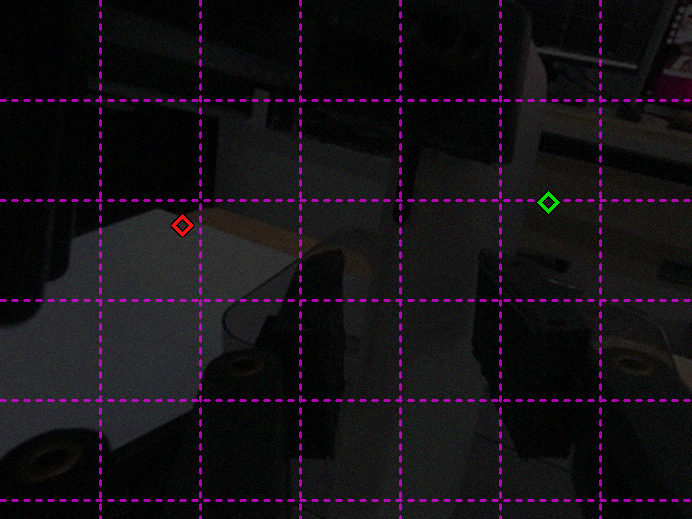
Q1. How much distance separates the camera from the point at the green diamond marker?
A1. 1367 millimeters

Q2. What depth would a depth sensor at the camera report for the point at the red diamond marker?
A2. 560 millimeters

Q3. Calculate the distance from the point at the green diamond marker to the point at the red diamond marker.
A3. 1139 millimeters

